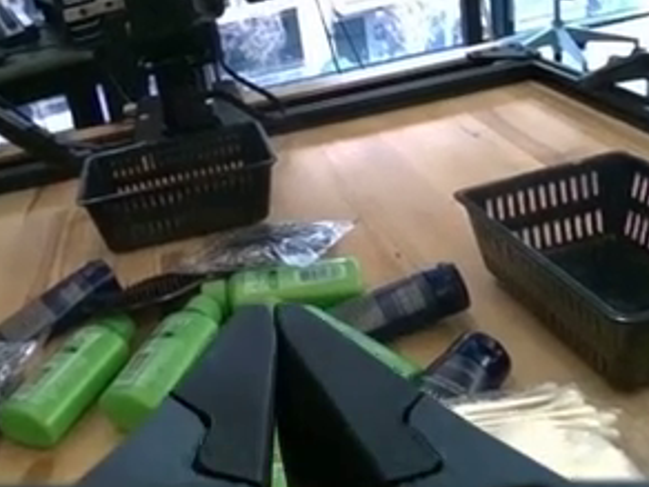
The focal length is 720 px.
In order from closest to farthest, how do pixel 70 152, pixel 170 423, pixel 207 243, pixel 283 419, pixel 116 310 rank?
pixel 170 423 → pixel 283 419 → pixel 116 310 → pixel 207 243 → pixel 70 152

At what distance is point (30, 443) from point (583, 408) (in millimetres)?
261

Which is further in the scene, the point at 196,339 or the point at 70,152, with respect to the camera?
the point at 70,152

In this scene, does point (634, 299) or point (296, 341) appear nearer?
point (296, 341)

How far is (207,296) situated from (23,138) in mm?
374

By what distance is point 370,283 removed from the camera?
0.471m

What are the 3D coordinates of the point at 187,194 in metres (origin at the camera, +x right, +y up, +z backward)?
(-0.106, 0.038, -0.543)

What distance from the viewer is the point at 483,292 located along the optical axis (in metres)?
0.445

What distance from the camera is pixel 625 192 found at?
1.536 ft

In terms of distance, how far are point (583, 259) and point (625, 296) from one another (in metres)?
0.044

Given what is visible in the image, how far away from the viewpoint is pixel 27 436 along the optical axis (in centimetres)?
35.4

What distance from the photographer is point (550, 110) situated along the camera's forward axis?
0.704m

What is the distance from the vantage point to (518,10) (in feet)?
11.737

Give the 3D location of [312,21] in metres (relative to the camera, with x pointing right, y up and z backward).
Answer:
(-0.067, 1.095, -3.526)

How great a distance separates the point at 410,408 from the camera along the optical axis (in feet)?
0.243

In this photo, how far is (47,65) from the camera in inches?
39.77

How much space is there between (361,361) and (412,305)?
324mm

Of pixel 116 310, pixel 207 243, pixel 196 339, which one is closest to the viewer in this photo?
pixel 196 339

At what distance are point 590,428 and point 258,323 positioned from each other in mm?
252

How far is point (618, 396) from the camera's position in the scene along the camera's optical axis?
356 mm

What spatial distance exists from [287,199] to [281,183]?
4.1cm

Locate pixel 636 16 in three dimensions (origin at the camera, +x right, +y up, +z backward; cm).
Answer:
(148.0, 109.7, -366.3)

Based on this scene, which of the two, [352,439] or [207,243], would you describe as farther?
[207,243]
